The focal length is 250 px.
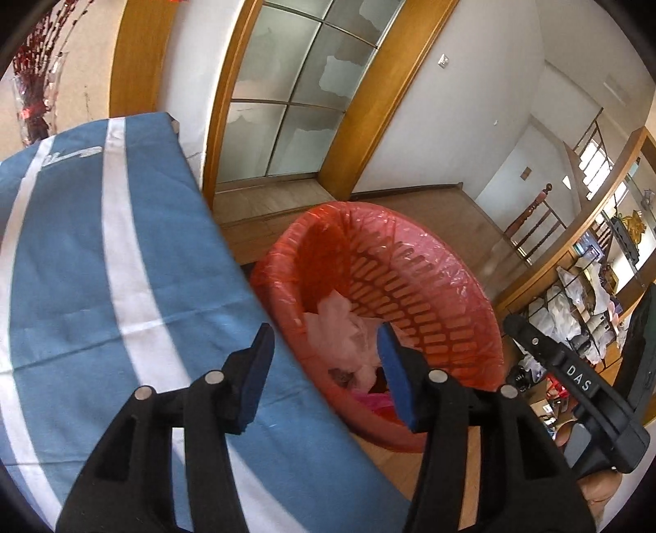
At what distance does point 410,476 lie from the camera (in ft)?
2.362

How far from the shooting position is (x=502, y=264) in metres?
2.373

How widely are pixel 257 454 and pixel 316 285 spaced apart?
26.2 cm

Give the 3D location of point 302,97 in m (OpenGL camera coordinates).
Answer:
(-0.127, 0.931, -1.142)

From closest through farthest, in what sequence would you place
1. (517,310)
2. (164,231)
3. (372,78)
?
(164,231) < (372,78) < (517,310)

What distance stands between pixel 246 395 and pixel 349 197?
5.590 feet

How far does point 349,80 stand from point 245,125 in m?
0.685

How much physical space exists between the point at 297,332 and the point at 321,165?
172.9 cm

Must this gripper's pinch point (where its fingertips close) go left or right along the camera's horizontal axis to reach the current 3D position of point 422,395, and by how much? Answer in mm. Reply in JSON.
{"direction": "right", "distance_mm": 32}

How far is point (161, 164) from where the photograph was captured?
0.210 meters

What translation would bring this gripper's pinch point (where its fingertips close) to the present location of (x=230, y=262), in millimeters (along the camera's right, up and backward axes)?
(-69, 39, -42)

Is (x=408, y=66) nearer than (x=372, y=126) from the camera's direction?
Yes

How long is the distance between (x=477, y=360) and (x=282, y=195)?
4.759ft

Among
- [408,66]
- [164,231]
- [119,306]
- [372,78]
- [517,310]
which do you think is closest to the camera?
[119,306]

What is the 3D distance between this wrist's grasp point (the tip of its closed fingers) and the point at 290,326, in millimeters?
43

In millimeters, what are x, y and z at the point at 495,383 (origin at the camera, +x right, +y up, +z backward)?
(178, -122, -201)

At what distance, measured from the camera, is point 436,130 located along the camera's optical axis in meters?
1.657

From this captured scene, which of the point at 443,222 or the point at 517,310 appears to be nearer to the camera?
the point at 517,310

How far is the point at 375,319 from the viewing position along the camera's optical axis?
15.59 inches

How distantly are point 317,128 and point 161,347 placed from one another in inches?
62.26

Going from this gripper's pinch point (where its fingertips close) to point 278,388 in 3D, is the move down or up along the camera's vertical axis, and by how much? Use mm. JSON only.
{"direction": "down", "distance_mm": 34}

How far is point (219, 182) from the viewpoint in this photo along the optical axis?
127.4 cm

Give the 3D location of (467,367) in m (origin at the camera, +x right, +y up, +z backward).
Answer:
(0.177, -0.124, -0.261)

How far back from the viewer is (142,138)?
22.7 centimetres

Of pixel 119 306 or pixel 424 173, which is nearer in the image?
pixel 119 306

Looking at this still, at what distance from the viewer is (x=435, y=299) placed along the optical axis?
1.142 ft

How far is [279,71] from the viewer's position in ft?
3.040
